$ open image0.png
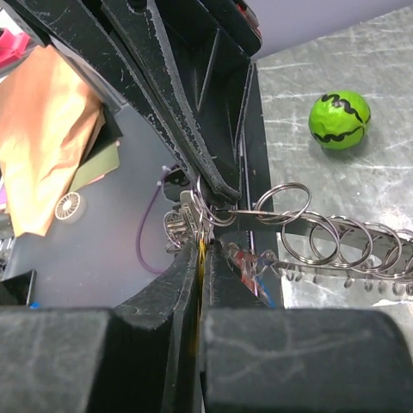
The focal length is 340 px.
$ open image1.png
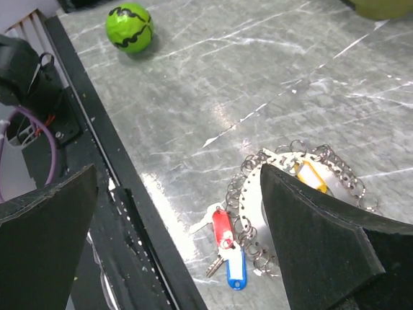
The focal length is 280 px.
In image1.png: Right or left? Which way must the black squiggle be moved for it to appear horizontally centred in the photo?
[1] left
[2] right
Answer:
[2]
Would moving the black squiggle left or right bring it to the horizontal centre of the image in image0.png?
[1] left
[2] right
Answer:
[1]
